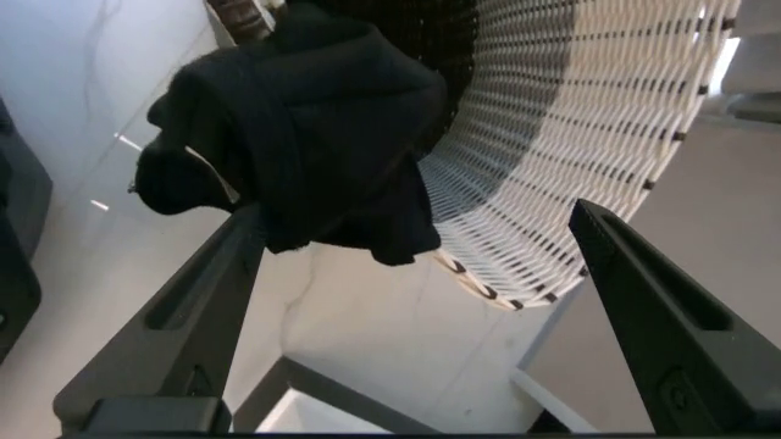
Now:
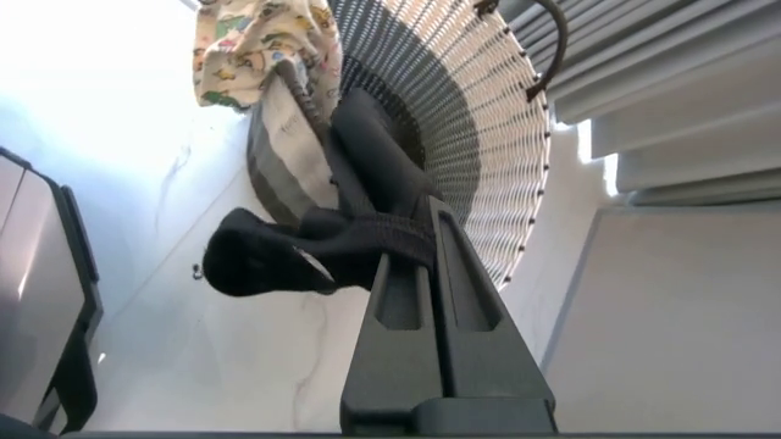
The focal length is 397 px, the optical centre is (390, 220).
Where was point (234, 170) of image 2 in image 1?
[197, 26]
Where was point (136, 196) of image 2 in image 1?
[48, 60]
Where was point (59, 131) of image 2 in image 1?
out of view
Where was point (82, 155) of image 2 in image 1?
out of view
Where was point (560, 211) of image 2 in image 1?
hidden
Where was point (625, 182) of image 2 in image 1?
[737, 79]
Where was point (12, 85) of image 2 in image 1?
out of view
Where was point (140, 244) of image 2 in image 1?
[69, 131]
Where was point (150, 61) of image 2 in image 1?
out of view
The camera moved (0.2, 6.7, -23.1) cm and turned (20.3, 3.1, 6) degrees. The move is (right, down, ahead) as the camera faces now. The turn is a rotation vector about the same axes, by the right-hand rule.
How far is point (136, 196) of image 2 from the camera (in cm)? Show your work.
Same point in image 1: (48, 60)
Lens distortion: too large to triangulate
Depth by eye ≈ 74.2 cm
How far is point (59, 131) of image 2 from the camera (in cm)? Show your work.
Same point in image 1: out of view, so can't triangulate
Depth by eye ≈ 68.1 cm
